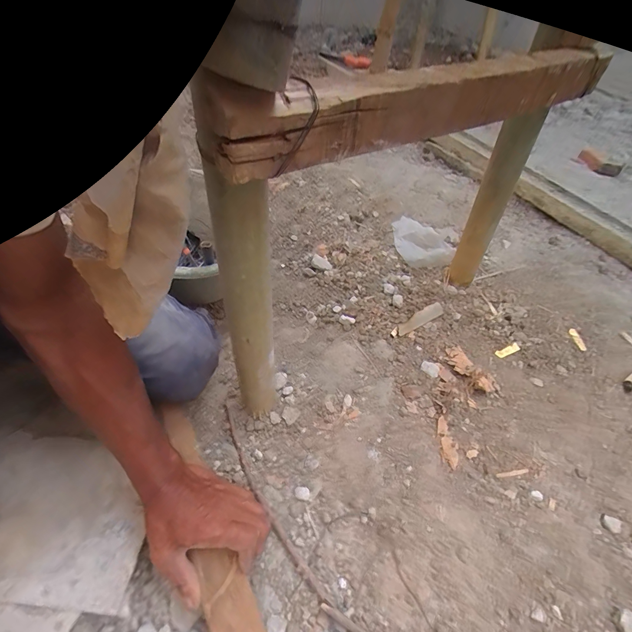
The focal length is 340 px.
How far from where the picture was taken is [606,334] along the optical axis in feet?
2.349

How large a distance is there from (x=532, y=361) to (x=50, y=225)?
2.520 ft

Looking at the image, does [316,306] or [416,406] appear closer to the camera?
[416,406]

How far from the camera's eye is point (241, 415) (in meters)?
0.564

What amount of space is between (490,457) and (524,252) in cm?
59.3

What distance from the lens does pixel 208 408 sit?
0.567 metres

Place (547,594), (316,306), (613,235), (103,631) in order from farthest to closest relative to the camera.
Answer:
(613,235) > (316,306) > (547,594) > (103,631)

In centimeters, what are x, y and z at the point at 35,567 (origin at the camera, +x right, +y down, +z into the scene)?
(-32.3, 29.0, 39.6)

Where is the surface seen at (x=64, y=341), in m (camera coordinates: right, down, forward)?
(-0.239, 0.024, 0.326)

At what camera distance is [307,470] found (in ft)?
1.685

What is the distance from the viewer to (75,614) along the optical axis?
0.372 m

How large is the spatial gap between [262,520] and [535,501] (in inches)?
15.93

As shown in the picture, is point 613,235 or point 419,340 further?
point 613,235

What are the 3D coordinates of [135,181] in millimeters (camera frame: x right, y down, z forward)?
(-110, -82, 209)

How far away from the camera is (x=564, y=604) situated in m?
0.437

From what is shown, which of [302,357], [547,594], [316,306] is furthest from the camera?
[316,306]

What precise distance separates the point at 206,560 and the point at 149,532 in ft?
0.242

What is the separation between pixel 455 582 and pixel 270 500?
257 mm

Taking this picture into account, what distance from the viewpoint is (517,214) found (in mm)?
1000

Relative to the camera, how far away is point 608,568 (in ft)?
1.522

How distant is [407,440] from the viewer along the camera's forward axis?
0.554 meters

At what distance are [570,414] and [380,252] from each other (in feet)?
1.655

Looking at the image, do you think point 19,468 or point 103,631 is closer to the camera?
point 103,631
